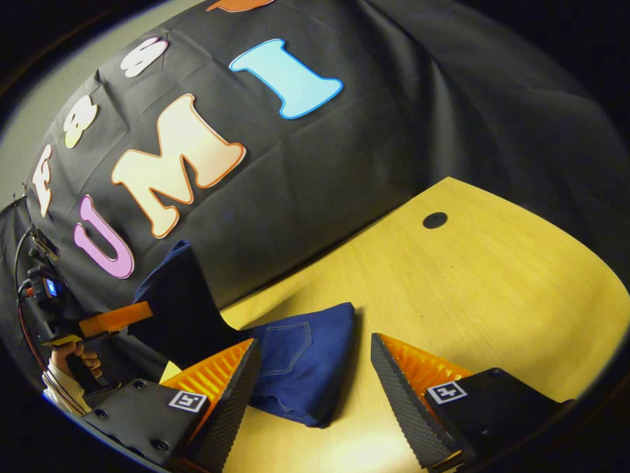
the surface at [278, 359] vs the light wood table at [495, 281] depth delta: 6.9 centimetres
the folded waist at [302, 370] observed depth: 26.0 centimetres
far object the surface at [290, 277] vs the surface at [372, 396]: the surface at [290, 277]
